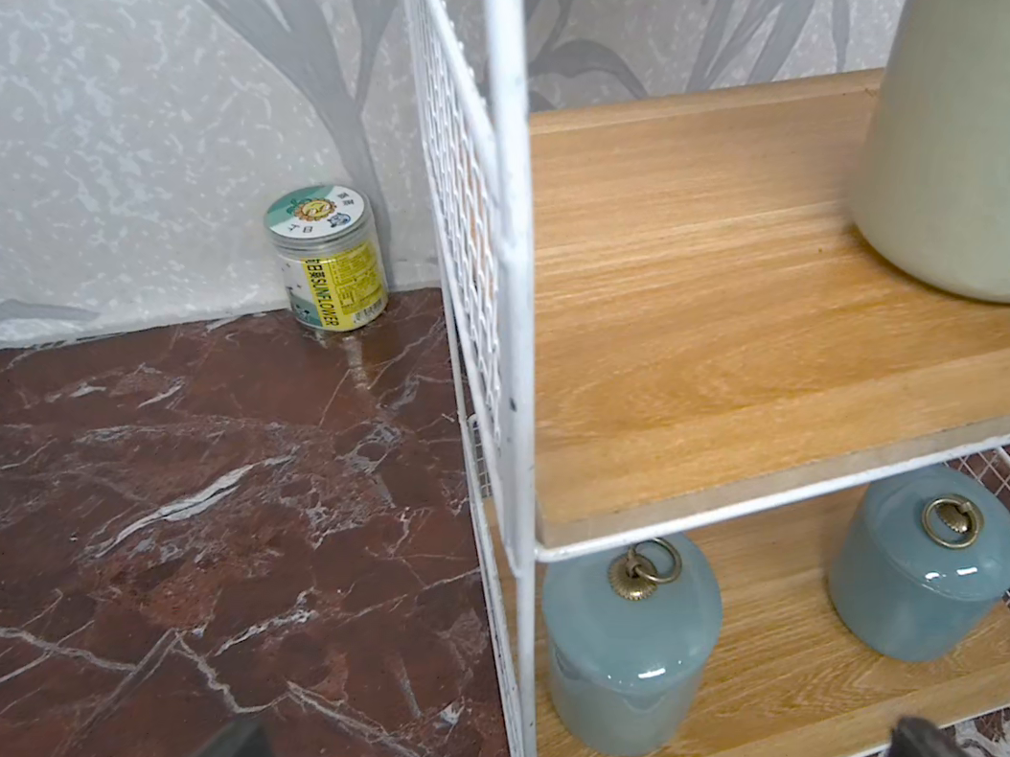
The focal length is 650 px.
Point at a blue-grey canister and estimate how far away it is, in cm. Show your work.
Pixel: (933, 553)
Opposite edges: (851, 630), (986, 490)
Apparent size = √((986 - 851)² + (630 - 490)²) = 194 px
Physical size ≈ 10.0 cm
Depth = focal length × physical size / apparent size = 650 × 10.0 / 194 = 33.5 cm
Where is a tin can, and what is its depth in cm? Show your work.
Pixel: (320, 221)
Opposite edges: (279, 272), (378, 244)
Apparent size = √((378 - 279)² + (272 - 244)²) = 103 px
Physical size ≈ 7.9 cm
Depth = focal length × physical size / apparent size = 650 × 7.9 / 103 = 49.9 cm
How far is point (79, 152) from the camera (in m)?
0.48
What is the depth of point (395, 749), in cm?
33.3
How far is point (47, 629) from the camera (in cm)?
37.1
